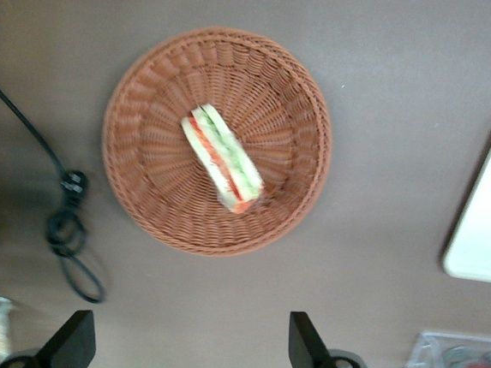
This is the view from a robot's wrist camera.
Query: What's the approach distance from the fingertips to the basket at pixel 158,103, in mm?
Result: 312 mm
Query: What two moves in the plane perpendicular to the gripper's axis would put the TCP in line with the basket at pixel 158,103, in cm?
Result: left by 6.8 cm and up by 14.7 cm
